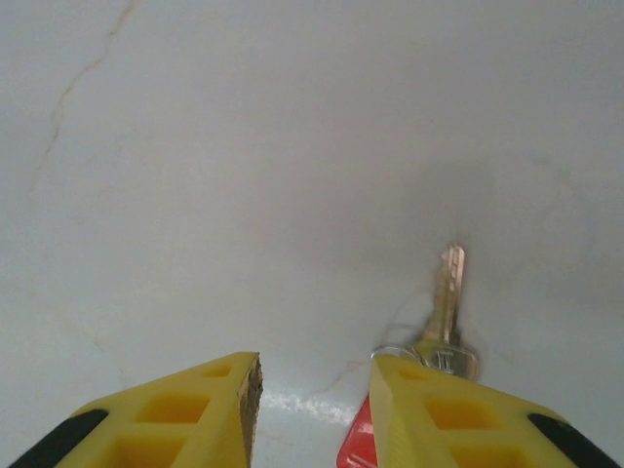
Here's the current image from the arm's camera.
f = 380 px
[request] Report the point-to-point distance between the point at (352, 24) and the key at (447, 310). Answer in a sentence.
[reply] distance from the point at (352, 24) to the key at (447, 310) is roughly 10.0 cm
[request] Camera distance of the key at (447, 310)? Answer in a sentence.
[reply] The estimated depth of the key at (447, 310) from the camera is 12.6 cm.
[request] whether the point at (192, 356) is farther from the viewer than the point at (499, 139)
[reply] Yes.
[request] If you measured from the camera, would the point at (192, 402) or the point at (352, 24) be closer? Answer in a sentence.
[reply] In this photo, of the point at (192, 402) and the point at (352, 24), the one closer to the camera is the point at (192, 402).
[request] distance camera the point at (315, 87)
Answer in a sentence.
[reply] The point at (315, 87) is at a depth of 13.3 cm.
